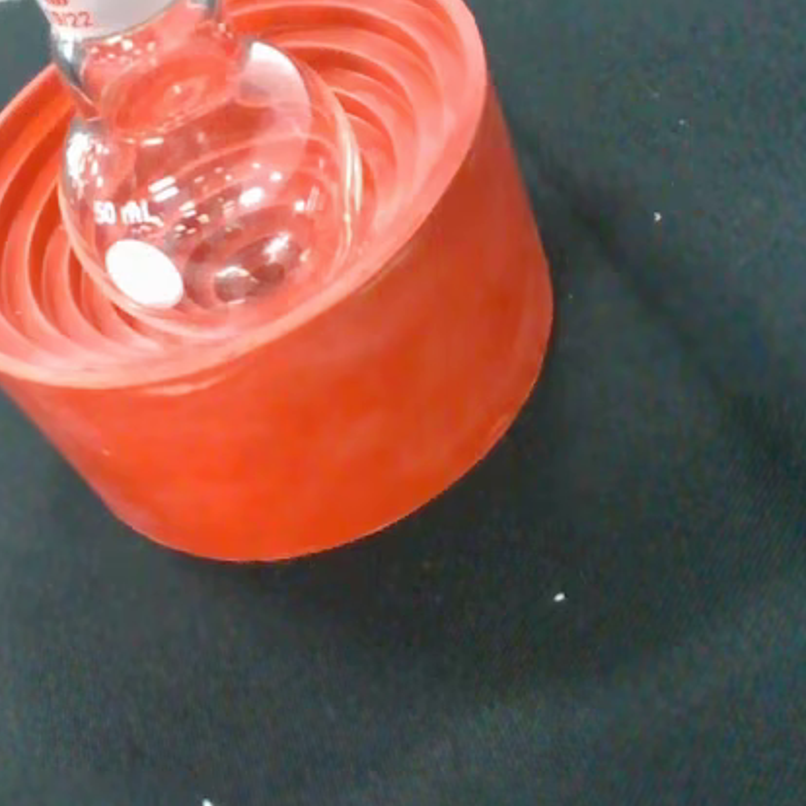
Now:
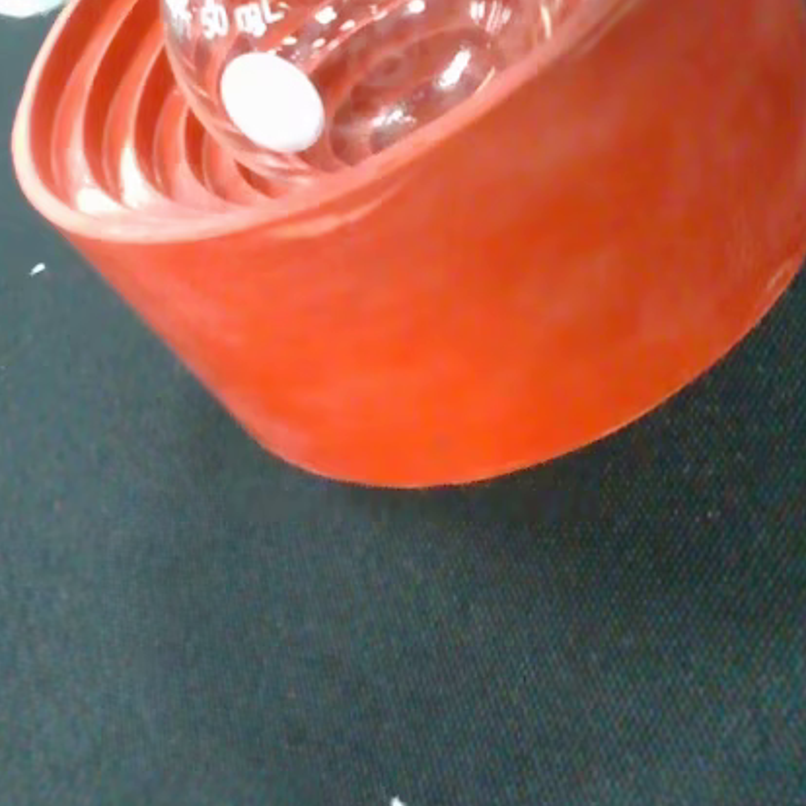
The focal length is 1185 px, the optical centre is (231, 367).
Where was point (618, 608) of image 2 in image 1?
[371, 664]
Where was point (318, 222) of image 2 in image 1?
[177, 387]
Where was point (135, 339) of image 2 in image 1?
[9, 410]
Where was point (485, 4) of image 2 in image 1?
[306, 212]
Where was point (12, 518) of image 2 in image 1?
out of view
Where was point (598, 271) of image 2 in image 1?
[372, 427]
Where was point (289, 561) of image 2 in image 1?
[133, 613]
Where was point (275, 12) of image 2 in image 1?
[150, 210]
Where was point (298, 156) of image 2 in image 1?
[162, 313]
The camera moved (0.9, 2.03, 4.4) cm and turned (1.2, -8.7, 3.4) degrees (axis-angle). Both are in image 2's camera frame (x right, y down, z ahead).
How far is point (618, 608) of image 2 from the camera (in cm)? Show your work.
In image 1: (371, 664)
Lens distortion: small
Without the rotation = (371, 664) rotated by (-1.2, 8.7, -3.4) degrees = (579, 686)
Shift in y = 686 - 608 = 78 px
Pixels from centre = 686 - 367 = 319 px
Depth = (focal length * move down - pixels from centre * move ahead) / shift = (1185 * 2.03 - 319 * 4.4) / 78 = (2405.55 - 1403.6) / 78 = 1001.95 / 78 = 12.8 cm
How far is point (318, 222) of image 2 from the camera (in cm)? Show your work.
In image 1: (177, 387)
Lens distortion: small
Without the rotation = (177, 387) rotated by (-1.2, 8.7, -3.4) degrees = (359, 410)
Shift in y = 410 - 222 = 188 px
Pixels from centre = 410 - 367 = 43 px
Depth = (focal length * move down - pixels from centre * move ahead) / shift = (1185 * 2.03 - 43 * 4.4) / 188 = (2405.55 - 189.2) / 188 = 2216.35 / 188 = 11.8 cm
